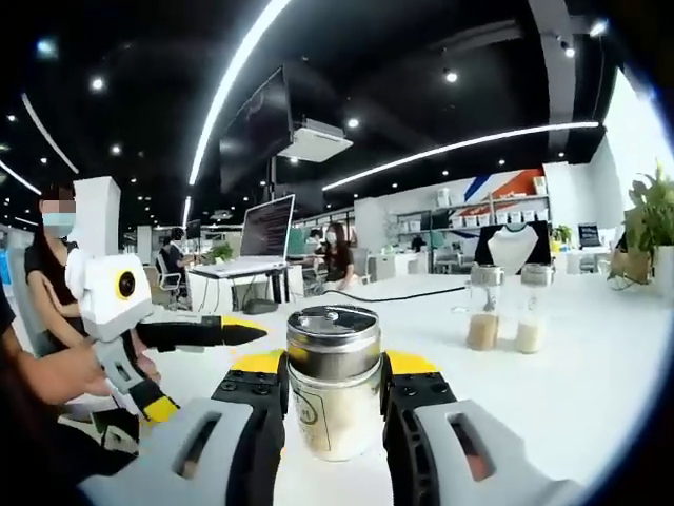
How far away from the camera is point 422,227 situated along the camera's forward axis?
3.744 m

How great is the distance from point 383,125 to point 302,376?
378.4 cm

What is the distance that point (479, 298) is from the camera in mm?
255

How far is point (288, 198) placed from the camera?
0.766 meters

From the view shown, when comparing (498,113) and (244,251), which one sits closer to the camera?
(244,251)

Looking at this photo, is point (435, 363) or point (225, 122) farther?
point (225, 122)

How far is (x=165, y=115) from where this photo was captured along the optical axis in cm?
200.3

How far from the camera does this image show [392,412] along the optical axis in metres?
0.060

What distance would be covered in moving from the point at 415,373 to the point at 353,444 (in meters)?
0.063

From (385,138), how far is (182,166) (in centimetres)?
399.6

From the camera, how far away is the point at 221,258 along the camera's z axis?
289.6 centimetres

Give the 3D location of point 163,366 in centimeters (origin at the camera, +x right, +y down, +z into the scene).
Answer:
(-25.0, 16.6, 22.2)

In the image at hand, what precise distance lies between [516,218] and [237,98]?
17.234 ft

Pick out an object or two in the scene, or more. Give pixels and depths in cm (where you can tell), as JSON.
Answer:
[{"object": "white table", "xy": [590, 390]}, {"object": "seasoning bottle", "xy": [335, 406], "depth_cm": 8.6}]

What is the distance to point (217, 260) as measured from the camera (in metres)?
2.812

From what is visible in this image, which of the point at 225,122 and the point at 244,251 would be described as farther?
the point at 225,122

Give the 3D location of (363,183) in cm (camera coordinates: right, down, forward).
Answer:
(75.4, -176.1, 547.7)

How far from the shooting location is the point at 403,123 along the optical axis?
3.035 meters
